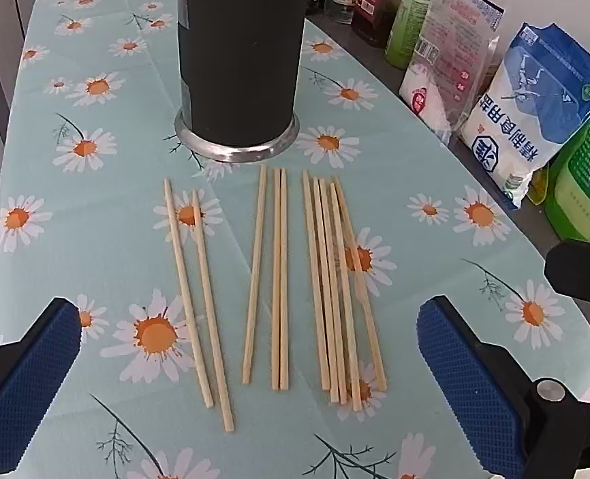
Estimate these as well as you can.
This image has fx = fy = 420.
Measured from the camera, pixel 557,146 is 0.326m away.
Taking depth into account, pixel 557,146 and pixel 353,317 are 0.244m apart.
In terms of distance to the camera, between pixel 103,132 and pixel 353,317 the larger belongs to pixel 103,132.
